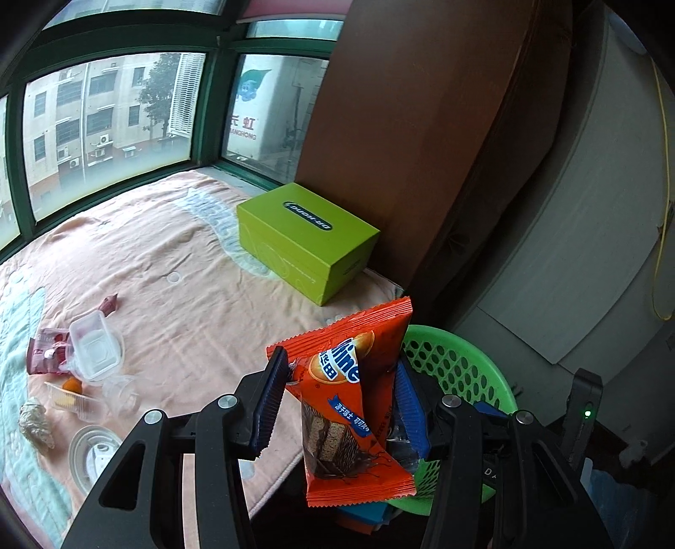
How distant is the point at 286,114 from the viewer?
2.876ft

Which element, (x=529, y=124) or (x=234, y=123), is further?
(x=234, y=123)

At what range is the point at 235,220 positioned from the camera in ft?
1.70

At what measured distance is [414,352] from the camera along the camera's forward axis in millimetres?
393

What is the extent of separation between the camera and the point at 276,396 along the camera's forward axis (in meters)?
0.09

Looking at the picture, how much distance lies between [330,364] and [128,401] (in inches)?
11.08

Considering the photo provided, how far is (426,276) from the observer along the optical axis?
0.81 metres

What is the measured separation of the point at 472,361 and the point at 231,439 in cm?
39.2

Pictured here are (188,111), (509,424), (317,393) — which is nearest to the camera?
(509,424)

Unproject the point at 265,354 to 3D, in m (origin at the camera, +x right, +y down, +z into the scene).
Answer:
(-0.092, 0.086, 0.318)

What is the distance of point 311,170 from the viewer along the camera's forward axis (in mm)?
468

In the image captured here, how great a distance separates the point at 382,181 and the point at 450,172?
0.12 metres

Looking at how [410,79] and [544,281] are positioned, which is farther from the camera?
[544,281]

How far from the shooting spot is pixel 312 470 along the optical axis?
9.9cm

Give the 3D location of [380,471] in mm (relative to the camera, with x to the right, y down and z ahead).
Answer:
(20, 83, 95)

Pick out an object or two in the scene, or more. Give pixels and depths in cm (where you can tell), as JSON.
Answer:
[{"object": "small red wrapper", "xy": [109, 304]}, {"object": "pink packet", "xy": [40, 353]}, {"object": "green perforated basket", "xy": [459, 368], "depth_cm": 37.7}, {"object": "round lid", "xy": [93, 454]}, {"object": "clear plastic box", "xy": [95, 351]}, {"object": "orange snack wrapper", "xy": [349, 406], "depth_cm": 9.8}]

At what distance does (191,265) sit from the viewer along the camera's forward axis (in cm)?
39.3

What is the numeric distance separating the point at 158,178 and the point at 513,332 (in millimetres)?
1147
